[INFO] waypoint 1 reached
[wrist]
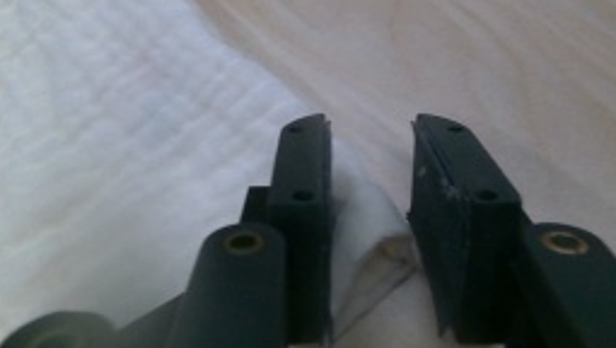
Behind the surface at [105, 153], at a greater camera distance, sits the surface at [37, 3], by 4 centimeters.
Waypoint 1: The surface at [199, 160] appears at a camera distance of 11 centimeters.
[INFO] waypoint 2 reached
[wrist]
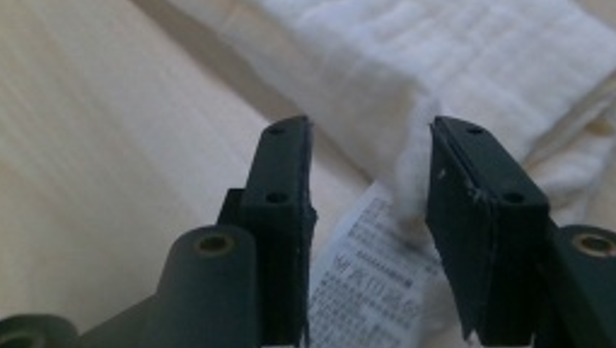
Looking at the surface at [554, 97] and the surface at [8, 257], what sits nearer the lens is the surface at [554, 97].
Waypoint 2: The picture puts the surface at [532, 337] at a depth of 8 centimeters.
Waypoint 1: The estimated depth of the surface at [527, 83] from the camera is 12 centimeters.
